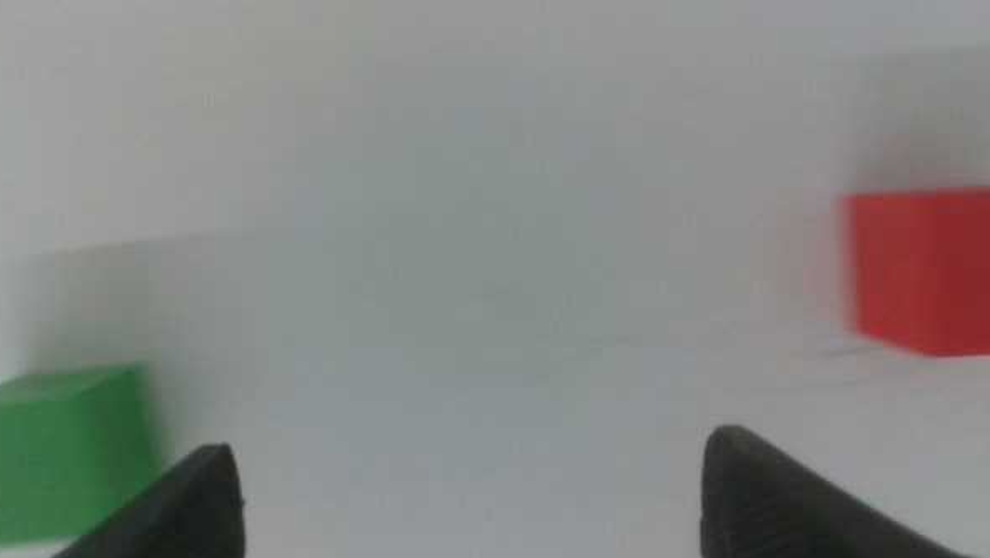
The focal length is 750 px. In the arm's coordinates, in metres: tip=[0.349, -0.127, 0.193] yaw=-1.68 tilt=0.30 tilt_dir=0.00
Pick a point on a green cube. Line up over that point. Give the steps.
Green cube: pixel (49, 436)
Where the gripper would land: (487, 341)
Error right in the image ≈ -0.142 m
Error up in the image ≈ -0.019 m
Image right, in the arm's axes = (cos(yaw), sin(yaw)) = (cos(-1.68), sin(-1.68)) = (-0.109, -0.994)
Image up, in the arm's axes = (-sin(yaw), cos(yaw)) = (0.994, -0.109)
Move = error right × image right + error up × image up = -0.142 × (-0.109, -0.994) + (-0.019) × (0.994, -0.109) = (-0.003, 0.143) m
Target = tip + move = (0.349, -0.127) + (-0.003, 0.143) = (0.346, 0.016) m
Distance to move = √((-0.003)² + 0.143²) = 0.143 m
Already lined up (within 0.02 m)? 0.143 ≥ 0.02, so no
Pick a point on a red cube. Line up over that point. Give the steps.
Red cube: pixel (920, 231)
Where the gripper would land: (487, 341)
Error right in the image ≈ 0.134 m
Error up in the image ≈ 0.036 m
Image right, in the arm's axes = (cos(yaw), sin(yaw)) = (cos(-1.68), sin(-1.68)) = (-0.109, -0.994)
Image up, in the arm's axes = (-sin(yaw), cos(yaw)) = (0.994, -0.109)
Move = error right × image right + error up × image up = 0.134 × (-0.109, -0.994) + 0.036 × (0.994, -0.109) = (0.021, -0.137) m
Target = tip + move = (0.349, -0.127) + (0.021, -0.137) = (0.370, -0.264) m
Distance to move = √(0.021² + (-0.137)²) = 0.139 m
Already lined up (within 0.02 m)? 0.139 ≥ 0.02, so no
